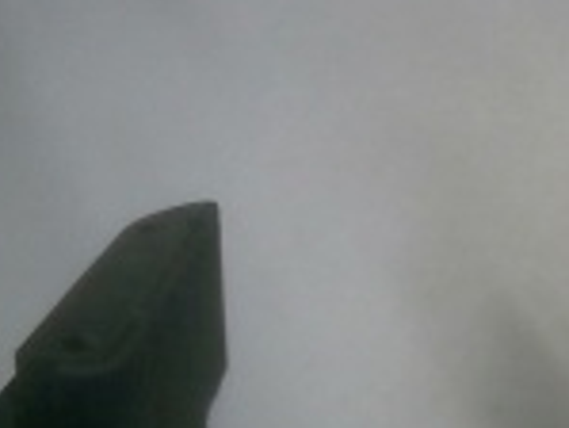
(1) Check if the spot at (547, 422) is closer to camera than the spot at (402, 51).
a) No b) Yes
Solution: b
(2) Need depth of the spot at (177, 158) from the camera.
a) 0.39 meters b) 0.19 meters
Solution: b
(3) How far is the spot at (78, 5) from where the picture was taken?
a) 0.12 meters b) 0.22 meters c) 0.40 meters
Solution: b
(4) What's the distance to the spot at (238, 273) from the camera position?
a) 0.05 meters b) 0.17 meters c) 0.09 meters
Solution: b
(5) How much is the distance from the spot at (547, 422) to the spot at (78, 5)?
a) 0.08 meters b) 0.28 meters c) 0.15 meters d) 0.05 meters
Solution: c
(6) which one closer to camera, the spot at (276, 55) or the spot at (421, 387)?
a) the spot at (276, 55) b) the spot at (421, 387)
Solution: b
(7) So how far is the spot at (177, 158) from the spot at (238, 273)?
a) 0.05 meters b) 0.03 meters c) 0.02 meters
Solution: b
